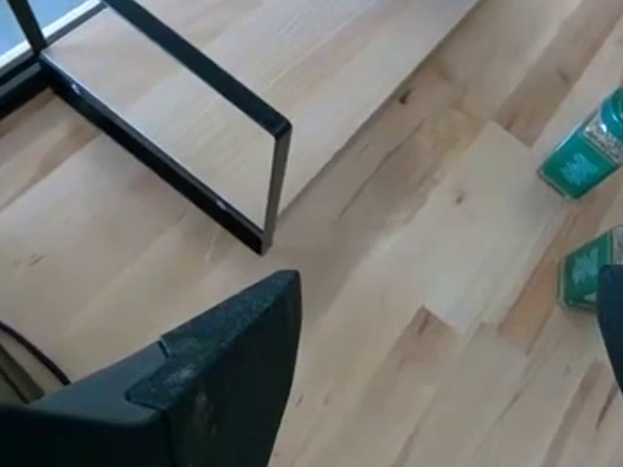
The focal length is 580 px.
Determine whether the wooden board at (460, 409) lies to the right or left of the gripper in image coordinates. right
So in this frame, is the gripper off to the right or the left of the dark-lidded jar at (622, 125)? left
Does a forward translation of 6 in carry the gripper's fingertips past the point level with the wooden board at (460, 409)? no
